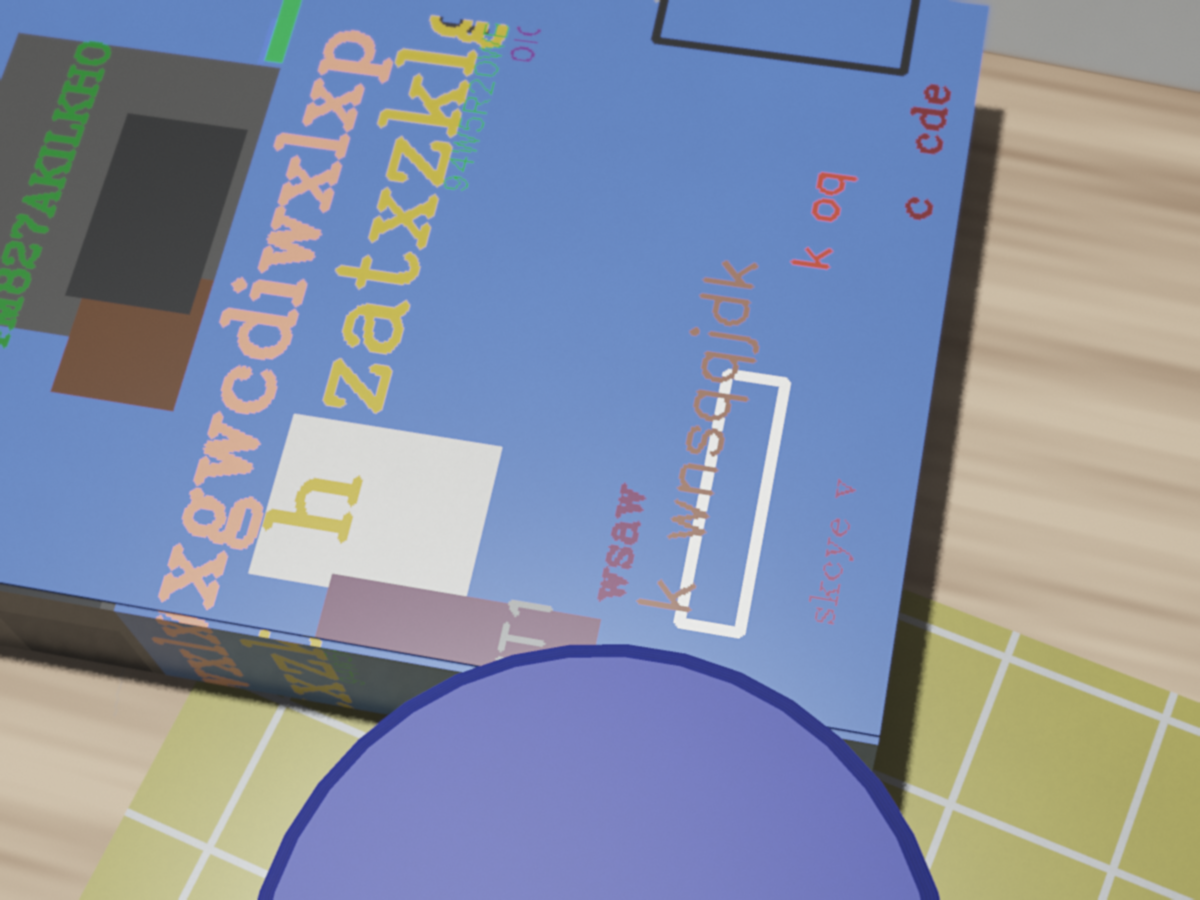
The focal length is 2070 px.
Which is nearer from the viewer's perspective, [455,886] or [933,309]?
[455,886]

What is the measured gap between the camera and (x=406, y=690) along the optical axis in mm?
294

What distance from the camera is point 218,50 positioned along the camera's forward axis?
32.3 centimetres

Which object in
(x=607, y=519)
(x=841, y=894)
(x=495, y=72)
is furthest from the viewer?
(x=495, y=72)

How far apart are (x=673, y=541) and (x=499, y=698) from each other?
0.096 metres

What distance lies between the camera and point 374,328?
0.301 m

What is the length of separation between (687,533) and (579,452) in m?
0.020

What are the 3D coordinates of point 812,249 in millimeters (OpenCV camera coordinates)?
(31, -29, 302)

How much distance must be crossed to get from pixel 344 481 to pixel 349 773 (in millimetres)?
106

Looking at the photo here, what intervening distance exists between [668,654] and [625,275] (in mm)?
118

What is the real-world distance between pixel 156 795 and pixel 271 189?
0.092 metres

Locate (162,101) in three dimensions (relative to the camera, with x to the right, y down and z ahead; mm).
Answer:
(-68, -54, 320)

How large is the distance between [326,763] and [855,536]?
0.086 metres

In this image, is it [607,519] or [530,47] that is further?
[530,47]

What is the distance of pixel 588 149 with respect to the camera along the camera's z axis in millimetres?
312

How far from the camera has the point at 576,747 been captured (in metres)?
0.189

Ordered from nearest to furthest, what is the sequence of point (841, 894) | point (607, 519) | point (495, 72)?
point (841, 894)
point (607, 519)
point (495, 72)

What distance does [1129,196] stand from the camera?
0.337 metres

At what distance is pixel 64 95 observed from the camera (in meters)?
0.322

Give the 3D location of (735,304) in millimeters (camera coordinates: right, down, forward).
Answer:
(20, -21, 299)

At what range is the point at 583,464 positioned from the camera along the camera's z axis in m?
0.290

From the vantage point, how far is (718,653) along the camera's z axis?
0.278 metres
